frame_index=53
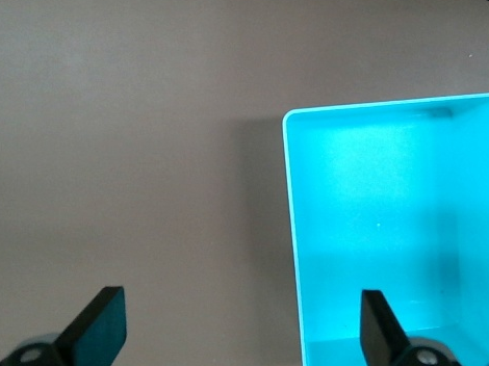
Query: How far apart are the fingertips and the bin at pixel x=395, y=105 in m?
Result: 0.324 m.
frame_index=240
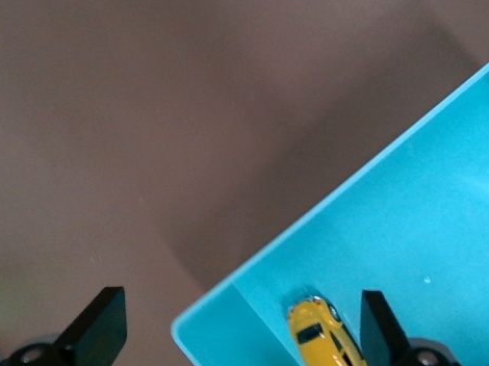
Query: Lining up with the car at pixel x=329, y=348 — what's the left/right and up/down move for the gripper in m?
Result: Right by 0.061 m and down by 0.129 m.
